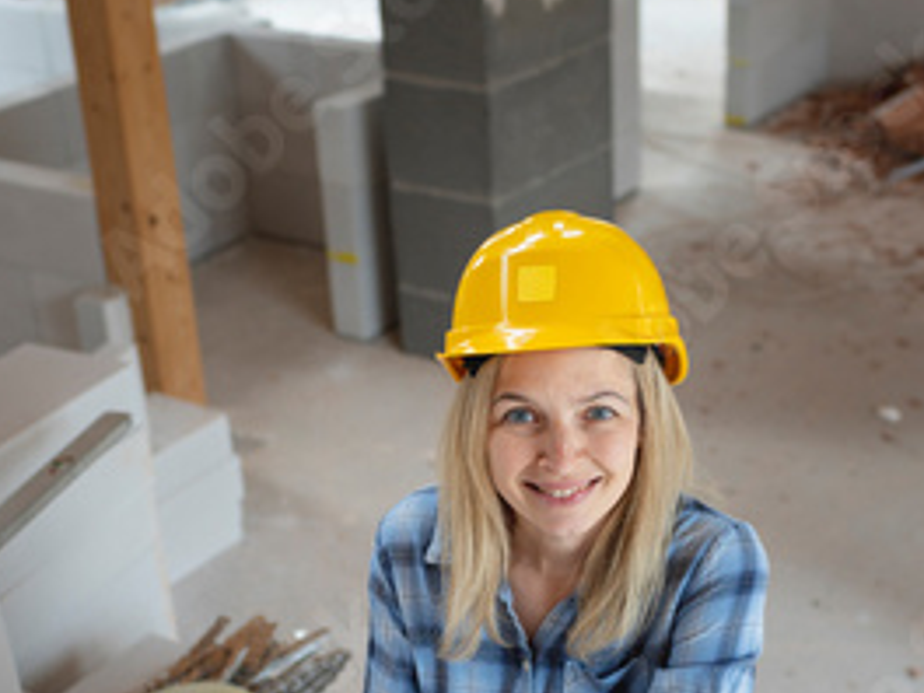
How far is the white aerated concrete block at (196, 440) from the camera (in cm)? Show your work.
Opposite edges: (161, 395), (161, 499)
Physical size ≈ 29.3 cm
Size in pixels = 499 - 395 = 104 px
Focal length ≈ 1560 px
Depth = focal length * physical size / size in pixels = 1560 * 29.3 / 104 = 439.5 cm
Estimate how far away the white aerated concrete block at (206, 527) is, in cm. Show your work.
Opposite edges: (235, 455), (173, 583)
Physical size ≈ 40.4 cm
Size in pixels = sqrt((235 - 173)^2 + (583 - 455)^2) = 142 px
Depth = focal length * physical size / size in pixels = 1560 * 40.4 / 142 = 443.8 cm
